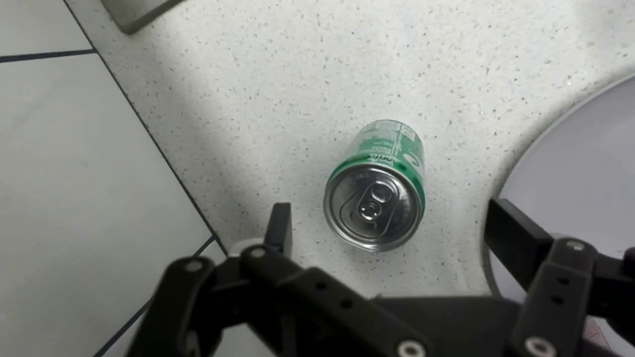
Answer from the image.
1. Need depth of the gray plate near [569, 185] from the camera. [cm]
Approximately 26.3 cm
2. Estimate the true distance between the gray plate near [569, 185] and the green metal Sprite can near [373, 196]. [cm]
Approximately 16.7 cm
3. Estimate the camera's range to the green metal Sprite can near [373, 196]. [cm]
Approximately 19.5 cm
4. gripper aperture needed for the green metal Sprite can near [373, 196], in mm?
Approximately 51 mm
